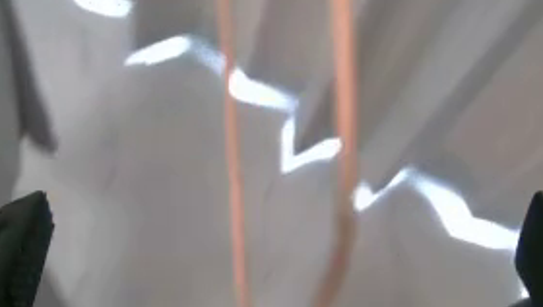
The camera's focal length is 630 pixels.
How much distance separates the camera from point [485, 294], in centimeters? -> Approx. 127.0 centimeters.
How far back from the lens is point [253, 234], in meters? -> Approx. 1.230 meters.
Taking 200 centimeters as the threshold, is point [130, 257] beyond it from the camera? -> No.
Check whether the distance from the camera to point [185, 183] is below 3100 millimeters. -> Yes.
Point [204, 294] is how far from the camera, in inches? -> Approx. 45.1 inches.
